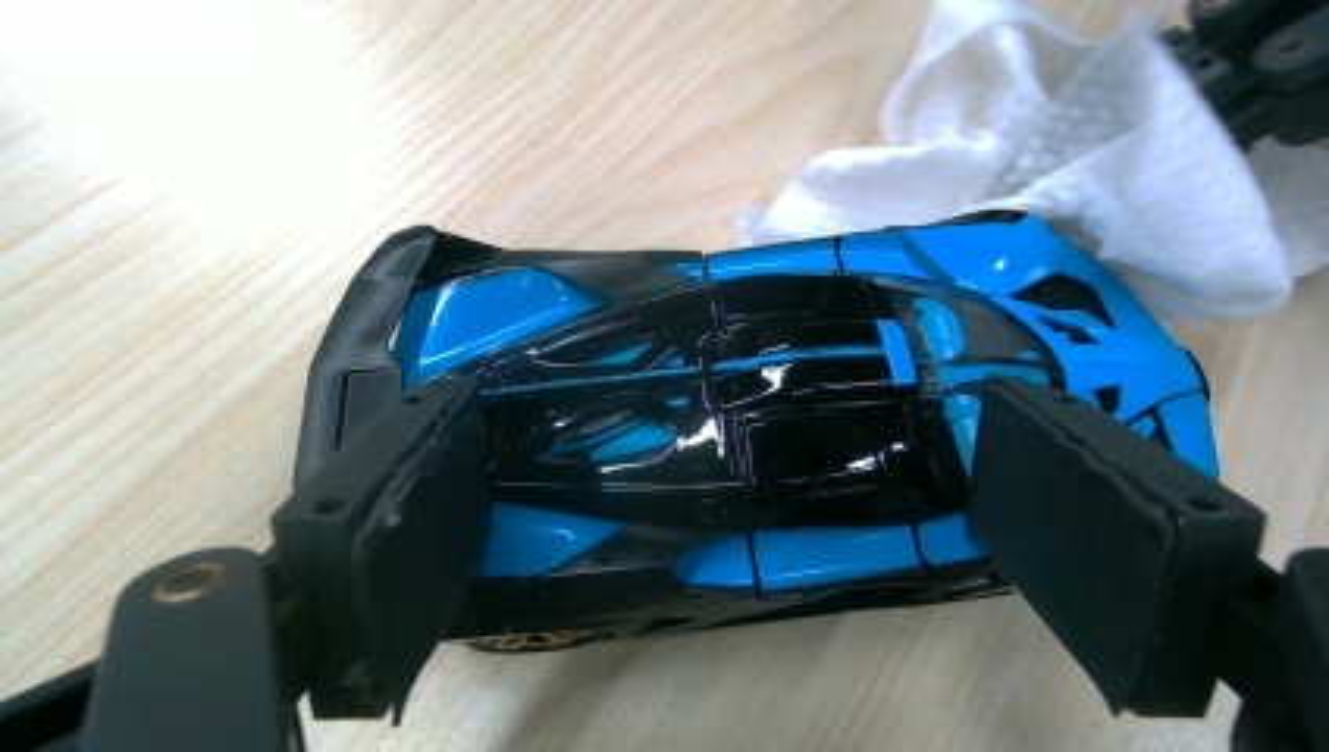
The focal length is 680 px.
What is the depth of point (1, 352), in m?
0.15
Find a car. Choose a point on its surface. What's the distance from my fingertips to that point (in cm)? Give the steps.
Where the fingertips would meet: pixel (722, 421), depth ≈ 11.4 cm
Car: pixel (731, 393), depth ≈ 10.1 cm
Ahead = object depth − fingertip depth = 10.1 − 11.4 = -1.3 cm
Right of the fingertips ≈ 0.0 cm
Down from the fingertips ≈ -0.5 cm
Distance = √(ahead² + right² + down²) = √((-1.3)² + 0.0² + (-0.5)²) = 1.4 cm
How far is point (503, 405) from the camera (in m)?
0.10
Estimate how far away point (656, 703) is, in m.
0.11
